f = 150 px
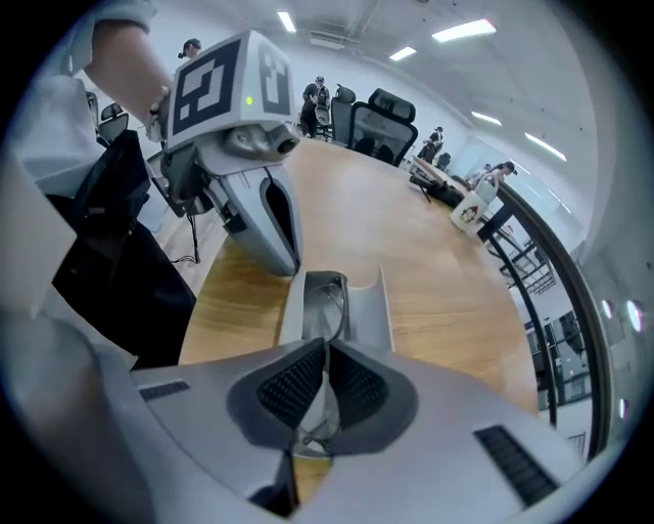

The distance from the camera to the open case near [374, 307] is eighteen centimetres.
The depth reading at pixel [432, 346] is seventeen centimetres.
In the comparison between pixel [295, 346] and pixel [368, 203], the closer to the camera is pixel [295, 346].
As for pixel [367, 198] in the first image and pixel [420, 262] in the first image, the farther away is pixel [367, 198] in the first image.
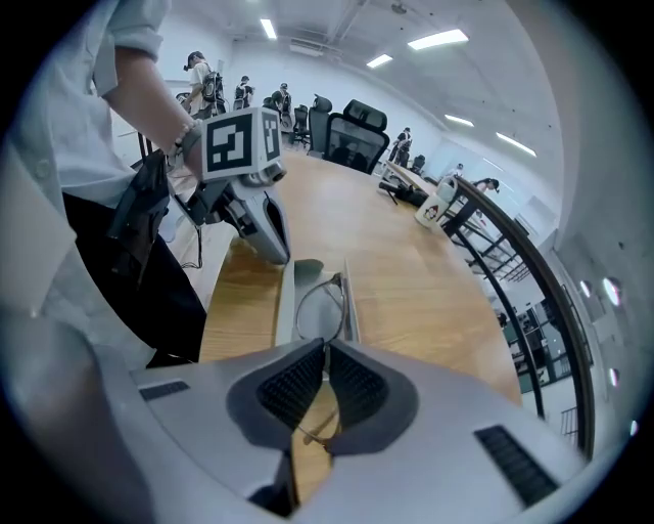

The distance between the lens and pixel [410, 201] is sixty-eight centimetres.
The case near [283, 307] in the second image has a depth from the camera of eighteen centimetres.
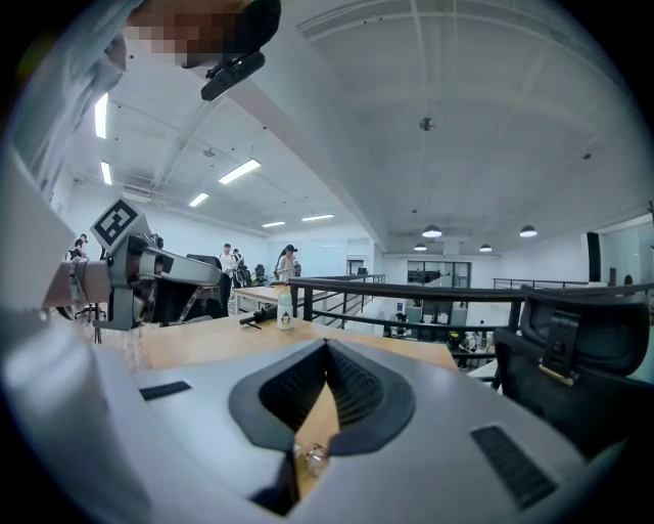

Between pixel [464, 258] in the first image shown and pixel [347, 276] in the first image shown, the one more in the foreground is pixel [347, 276] in the first image shown.
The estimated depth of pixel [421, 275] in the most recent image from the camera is five hundred thirty-seven centimetres.
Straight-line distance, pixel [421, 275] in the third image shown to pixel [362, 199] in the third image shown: four hundred thirty-seven centimetres.
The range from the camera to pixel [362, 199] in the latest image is two hundred sixty centimetres.
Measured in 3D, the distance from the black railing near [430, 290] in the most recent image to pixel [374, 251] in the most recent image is four hundred seventy-four centimetres.
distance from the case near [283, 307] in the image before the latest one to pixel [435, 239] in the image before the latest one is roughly sixty centimetres
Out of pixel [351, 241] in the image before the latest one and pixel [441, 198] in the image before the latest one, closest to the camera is pixel [351, 241] in the image before the latest one.
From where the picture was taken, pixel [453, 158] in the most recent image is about two hundred twenty-nine centimetres away.
